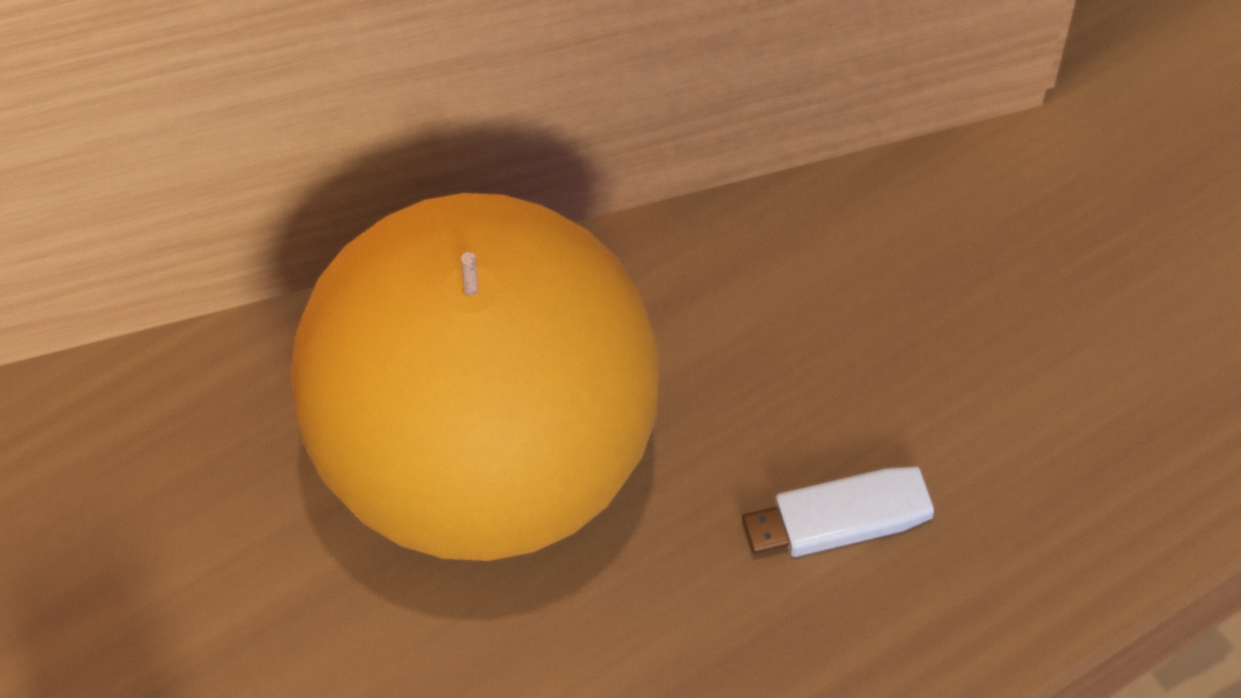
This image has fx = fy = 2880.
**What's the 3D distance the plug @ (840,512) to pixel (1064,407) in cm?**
5.2 cm

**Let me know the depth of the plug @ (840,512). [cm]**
53.8 cm

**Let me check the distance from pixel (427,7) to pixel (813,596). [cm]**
13.1 cm

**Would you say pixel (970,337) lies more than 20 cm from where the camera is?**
Yes

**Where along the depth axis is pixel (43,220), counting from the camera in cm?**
52.1 cm

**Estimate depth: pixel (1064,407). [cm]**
55.6 cm

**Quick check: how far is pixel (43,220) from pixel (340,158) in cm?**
5.5 cm

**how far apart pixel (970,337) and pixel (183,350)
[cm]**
15.4 cm

